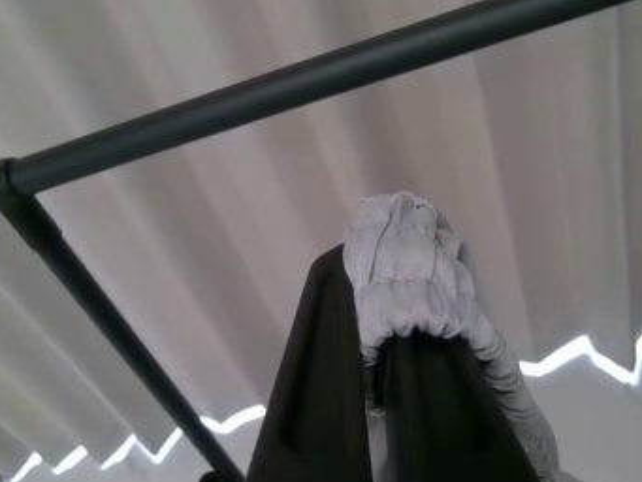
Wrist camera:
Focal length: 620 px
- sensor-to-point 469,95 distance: 103 cm.
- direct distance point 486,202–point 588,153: 19 cm.
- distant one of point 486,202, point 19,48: Point 486,202.
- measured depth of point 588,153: 108 cm.
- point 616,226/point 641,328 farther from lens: Point 641,328.
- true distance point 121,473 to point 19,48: 113 cm.
